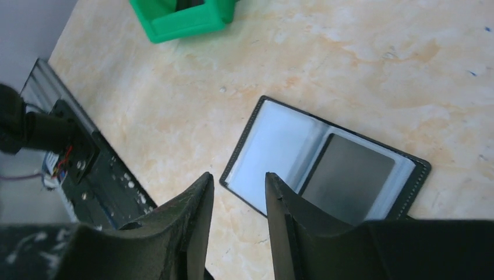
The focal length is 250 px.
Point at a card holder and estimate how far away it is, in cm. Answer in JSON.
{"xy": [287, 140], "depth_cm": 23.1}
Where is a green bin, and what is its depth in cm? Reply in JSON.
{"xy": [172, 18], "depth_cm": 29.9}
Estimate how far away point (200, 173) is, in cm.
28.9
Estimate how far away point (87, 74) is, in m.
0.470
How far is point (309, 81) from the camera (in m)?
0.242
